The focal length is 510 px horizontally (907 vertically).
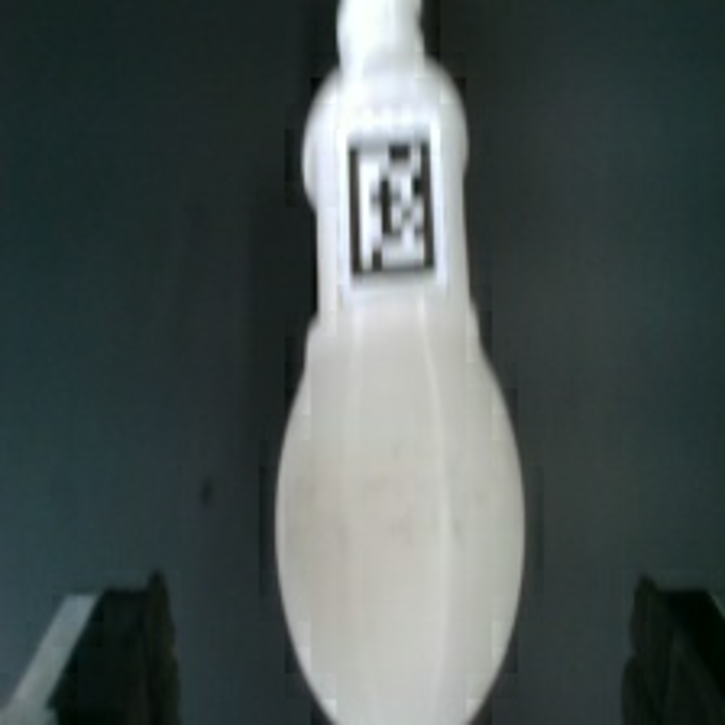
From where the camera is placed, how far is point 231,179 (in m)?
0.16

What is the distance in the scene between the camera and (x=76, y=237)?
15.0cm

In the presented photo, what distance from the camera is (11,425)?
146mm

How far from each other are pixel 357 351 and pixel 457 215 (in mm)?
31

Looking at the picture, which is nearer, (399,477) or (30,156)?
(399,477)

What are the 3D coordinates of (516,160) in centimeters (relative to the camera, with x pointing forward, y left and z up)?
(16.5, -4.8, 3.6)

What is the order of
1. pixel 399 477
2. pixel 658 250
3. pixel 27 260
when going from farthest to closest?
pixel 658 250, pixel 27 260, pixel 399 477

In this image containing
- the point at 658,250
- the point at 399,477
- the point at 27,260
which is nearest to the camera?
the point at 399,477

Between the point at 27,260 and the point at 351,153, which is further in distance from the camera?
the point at 27,260

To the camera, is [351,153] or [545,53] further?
[545,53]

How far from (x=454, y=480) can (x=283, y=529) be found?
39 millimetres

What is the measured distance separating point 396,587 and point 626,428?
0.10 meters

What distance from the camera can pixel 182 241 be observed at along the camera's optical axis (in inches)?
6.04

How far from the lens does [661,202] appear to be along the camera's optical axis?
0.17m

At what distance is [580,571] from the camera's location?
161 millimetres

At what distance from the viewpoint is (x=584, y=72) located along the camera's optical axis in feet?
0.55

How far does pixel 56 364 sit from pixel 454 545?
0.12 metres

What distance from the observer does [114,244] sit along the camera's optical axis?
0.15 meters

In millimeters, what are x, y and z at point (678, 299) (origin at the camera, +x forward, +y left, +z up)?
(169, -102, 11)

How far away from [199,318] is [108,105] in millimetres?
45

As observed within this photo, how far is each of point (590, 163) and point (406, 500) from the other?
102mm

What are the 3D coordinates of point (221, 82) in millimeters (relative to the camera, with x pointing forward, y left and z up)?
(156, 44, 47)

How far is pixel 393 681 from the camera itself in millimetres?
108
